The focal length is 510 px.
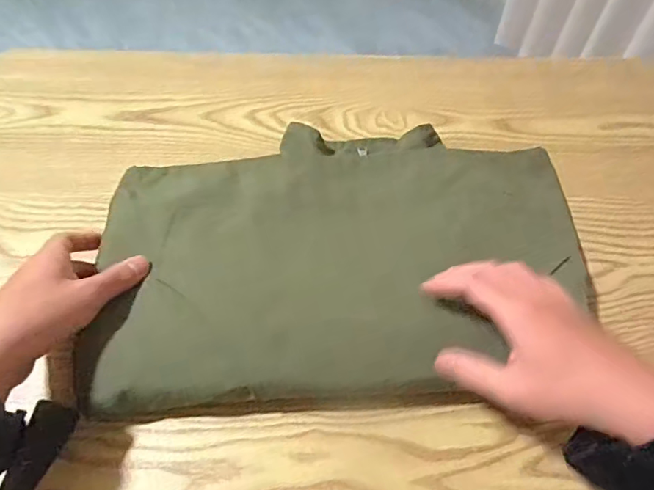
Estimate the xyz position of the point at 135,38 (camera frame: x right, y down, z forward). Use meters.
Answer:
(-0.679, -0.735, 1.838)

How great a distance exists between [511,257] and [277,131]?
288mm

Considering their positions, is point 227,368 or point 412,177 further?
point 412,177

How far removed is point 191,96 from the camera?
0.602m

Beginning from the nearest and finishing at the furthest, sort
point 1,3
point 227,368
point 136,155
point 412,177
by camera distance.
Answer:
point 227,368
point 412,177
point 136,155
point 1,3

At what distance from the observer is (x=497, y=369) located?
339mm

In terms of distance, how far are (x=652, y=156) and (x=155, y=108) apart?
57.1cm

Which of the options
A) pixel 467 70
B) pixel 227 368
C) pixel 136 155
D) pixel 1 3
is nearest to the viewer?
pixel 227 368

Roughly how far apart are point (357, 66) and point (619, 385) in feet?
1.538

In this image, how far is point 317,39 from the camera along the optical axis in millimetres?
1911

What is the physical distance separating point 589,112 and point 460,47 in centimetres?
148.2

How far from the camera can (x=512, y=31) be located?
145.3 cm

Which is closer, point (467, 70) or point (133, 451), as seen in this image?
point (133, 451)

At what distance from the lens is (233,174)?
0.500 m

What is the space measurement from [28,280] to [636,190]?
0.578m

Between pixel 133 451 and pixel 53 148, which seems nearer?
pixel 133 451

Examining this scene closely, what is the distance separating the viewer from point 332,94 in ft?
1.980

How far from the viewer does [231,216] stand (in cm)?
46.2

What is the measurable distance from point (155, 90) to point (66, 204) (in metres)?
0.181

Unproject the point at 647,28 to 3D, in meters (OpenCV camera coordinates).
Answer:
(0.614, -0.415, 0.945)

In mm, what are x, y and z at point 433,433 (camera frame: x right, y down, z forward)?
(85, 150, 401)

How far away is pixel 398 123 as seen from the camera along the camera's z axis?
0.582 m

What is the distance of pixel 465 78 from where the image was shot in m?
0.626
